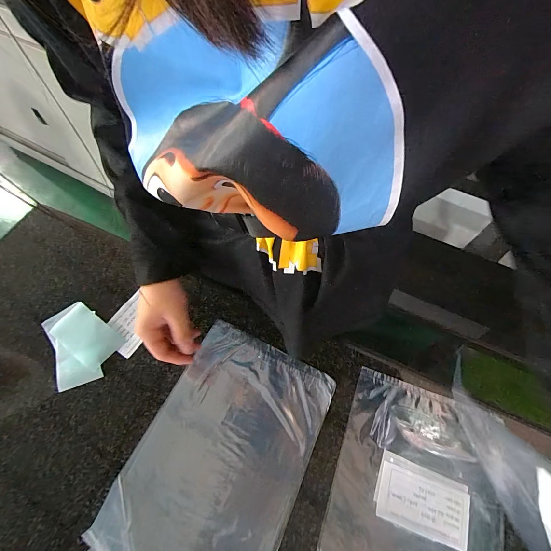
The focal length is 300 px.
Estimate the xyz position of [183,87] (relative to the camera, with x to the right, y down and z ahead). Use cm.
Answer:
(-5.2, -10.6, 17.1)

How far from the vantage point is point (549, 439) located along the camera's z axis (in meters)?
0.220

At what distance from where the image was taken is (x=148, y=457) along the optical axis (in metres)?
0.381

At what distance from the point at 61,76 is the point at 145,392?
373 mm

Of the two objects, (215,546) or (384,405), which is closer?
(215,546)

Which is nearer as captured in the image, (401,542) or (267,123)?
(267,123)

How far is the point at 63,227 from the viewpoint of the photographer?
55.3 cm

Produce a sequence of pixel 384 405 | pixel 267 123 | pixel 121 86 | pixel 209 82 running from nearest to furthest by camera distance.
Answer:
pixel 267 123, pixel 209 82, pixel 121 86, pixel 384 405

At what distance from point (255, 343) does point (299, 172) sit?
13.58 inches

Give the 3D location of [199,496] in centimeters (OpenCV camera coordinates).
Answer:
(-9.3, 26.9, 36.9)

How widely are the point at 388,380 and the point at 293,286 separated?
0.803 feet

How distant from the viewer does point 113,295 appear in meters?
0.482

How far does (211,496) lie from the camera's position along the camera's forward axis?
36.9cm

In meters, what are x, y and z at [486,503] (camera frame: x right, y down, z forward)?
(0.254, 0.275, 0.366)

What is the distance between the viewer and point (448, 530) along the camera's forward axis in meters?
0.352

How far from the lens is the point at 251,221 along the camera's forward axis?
276 millimetres

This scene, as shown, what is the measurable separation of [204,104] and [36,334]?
47.4cm

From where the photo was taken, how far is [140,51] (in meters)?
0.154

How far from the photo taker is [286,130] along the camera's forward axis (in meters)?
0.127

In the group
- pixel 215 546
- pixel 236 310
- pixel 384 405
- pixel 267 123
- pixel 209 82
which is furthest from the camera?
pixel 236 310

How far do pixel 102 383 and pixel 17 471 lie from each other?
127 millimetres

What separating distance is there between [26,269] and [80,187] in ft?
3.852
